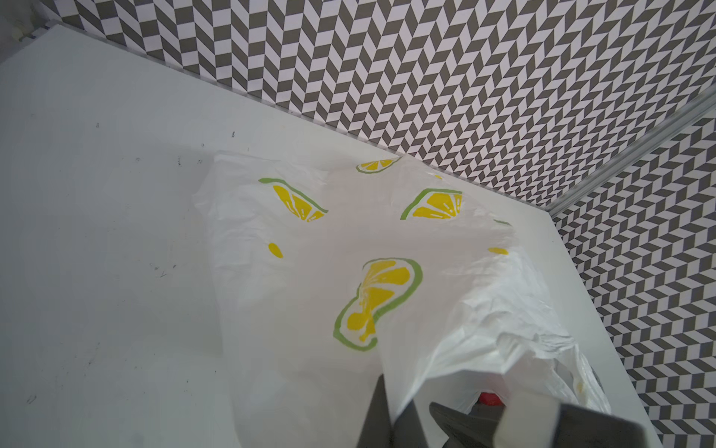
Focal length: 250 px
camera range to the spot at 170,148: 0.35 m
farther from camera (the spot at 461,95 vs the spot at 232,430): The spot at 461,95
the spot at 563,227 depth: 0.80 m
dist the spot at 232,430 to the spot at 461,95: 0.62 m
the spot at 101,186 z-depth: 0.29 m
